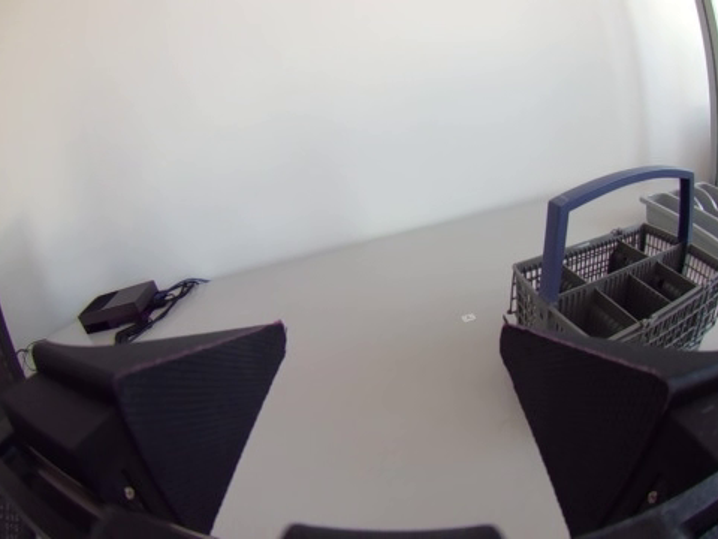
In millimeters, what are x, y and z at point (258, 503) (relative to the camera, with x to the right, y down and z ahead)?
(-106, 234, 269)

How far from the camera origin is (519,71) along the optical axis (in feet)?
2.16

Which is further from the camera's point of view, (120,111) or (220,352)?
(120,111)

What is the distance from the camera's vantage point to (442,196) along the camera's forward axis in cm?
78.4

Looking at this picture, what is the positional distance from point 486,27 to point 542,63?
0.575 ft

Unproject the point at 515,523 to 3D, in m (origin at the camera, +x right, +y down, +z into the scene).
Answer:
(0.118, 0.211, 0.197)

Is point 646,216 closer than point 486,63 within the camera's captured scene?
Yes

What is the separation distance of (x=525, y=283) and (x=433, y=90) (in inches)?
22.24

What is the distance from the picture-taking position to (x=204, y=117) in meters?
0.66

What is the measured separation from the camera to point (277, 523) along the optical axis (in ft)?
0.81

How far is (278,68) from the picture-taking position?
634 millimetres

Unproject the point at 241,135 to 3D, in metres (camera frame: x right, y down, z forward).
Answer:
(-0.270, -0.295, 0.690)

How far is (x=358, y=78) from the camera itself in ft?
2.16

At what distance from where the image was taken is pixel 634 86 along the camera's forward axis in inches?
26.10

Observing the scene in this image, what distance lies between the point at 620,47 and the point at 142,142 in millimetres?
1350

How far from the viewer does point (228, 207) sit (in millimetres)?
757

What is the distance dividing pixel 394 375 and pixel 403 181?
19.54 inches

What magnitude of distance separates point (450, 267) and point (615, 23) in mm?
921

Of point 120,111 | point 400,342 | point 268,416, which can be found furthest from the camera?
point 120,111

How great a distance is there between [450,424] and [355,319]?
24.9cm

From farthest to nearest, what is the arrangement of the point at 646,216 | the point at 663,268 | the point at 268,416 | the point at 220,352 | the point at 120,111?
the point at 120,111
the point at 646,216
the point at 268,416
the point at 663,268
the point at 220,352

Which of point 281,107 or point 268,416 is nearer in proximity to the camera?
point 268,416

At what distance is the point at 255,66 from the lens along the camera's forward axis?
62.7 cm
